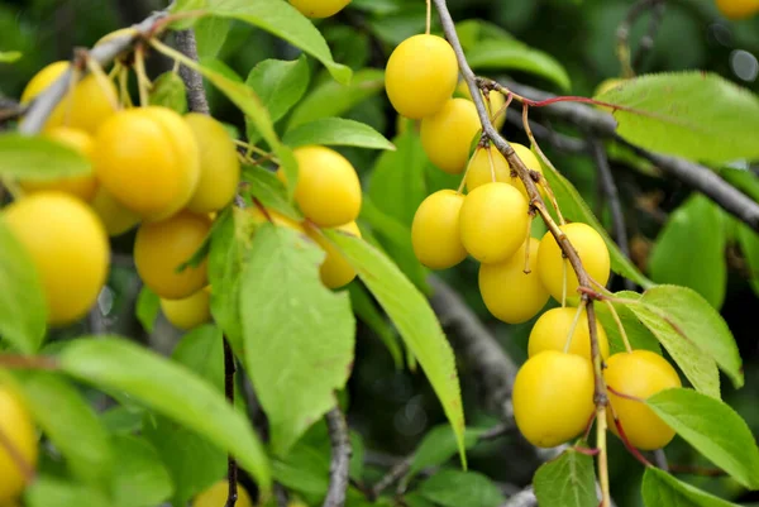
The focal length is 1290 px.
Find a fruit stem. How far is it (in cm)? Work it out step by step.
Position in the image: (573, 325)
Edges: (564, 353), (583, 300)
Apparent size = sqrt((583 - 564)^2 + (353 - 300)^2) = 56 px
True size ≈ 1.6 cm
Depth = focal length * true size / apparent size = 1290 * 1.6 / 56 = 36.9 cm
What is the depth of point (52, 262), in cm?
28.5
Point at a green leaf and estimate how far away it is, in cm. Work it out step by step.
Position in the image: (411, 324)
Edges: (333, 230), (464, 465)
Apparent size = sqrt((464 - 333)^2 + (465 - 230)^2) = 269 px
True size ≈ 7.1 cm
Depth = focal length * true size / apparent size = 1290 * 7.1 / 269 = 34.0 cm
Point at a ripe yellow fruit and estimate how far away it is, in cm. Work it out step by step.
Position in the image: (148, 161)
Edges: (120, 111), (176, 211)
Apparent size = sqrt((176 - 120)^2 + (211 - 111)^2) = 115 px
True size ≈ 2.7 cm
Depth = focal length * true size / apparent size = 1290 * 2.7 / 115 = 30.3 cm
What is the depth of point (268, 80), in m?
0.408
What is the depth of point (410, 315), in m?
0.339
